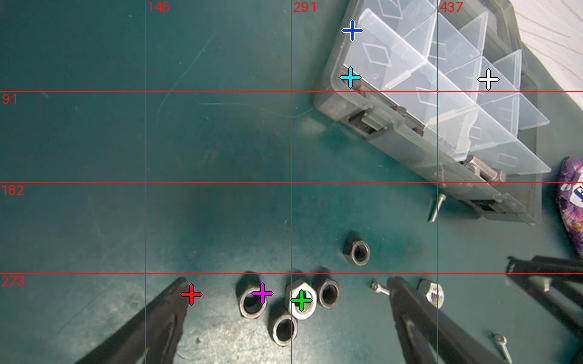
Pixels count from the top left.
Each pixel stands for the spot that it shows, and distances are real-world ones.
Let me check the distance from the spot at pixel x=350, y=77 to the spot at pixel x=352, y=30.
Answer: 5.1 cm
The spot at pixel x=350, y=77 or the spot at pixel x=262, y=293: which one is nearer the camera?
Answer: The spot at pixel x=262, y=293
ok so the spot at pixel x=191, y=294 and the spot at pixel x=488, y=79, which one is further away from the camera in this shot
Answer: The spot at pixel x=488, y=79
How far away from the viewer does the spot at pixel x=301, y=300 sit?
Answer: 17.1 cm
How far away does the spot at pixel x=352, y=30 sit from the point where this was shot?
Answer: 16.7 cm
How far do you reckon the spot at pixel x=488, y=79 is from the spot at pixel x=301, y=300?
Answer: 30.7 cm
